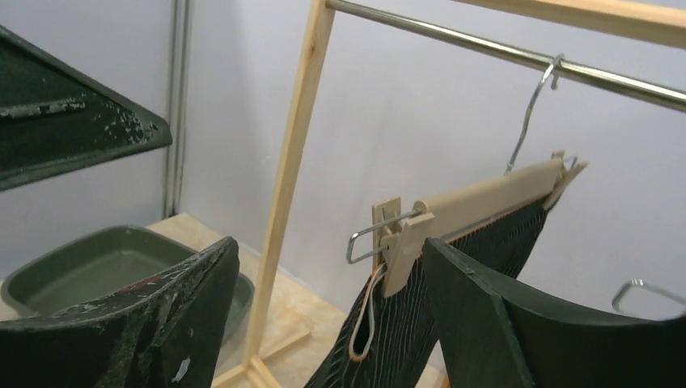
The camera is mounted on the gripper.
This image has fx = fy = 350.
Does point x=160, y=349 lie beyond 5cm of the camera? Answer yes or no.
yes
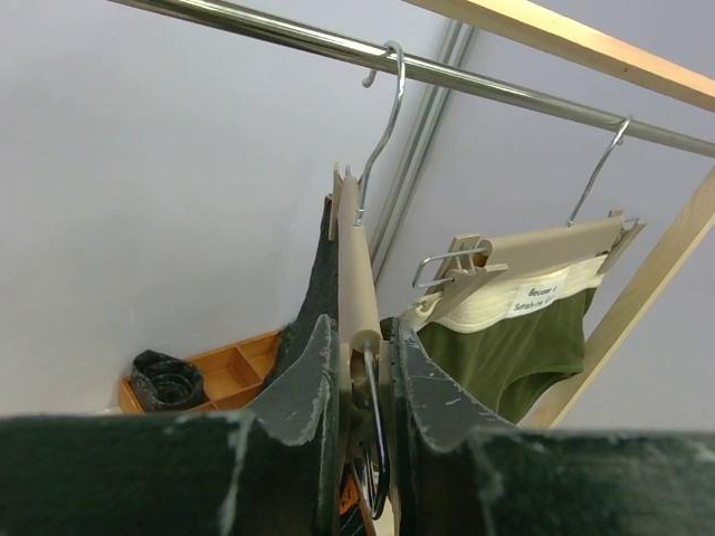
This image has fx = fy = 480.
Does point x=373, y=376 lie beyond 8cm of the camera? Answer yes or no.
yes
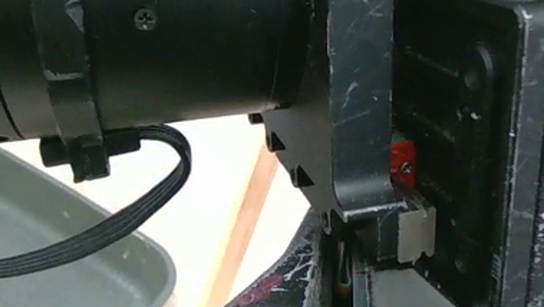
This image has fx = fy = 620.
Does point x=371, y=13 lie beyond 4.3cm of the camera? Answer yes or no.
yes
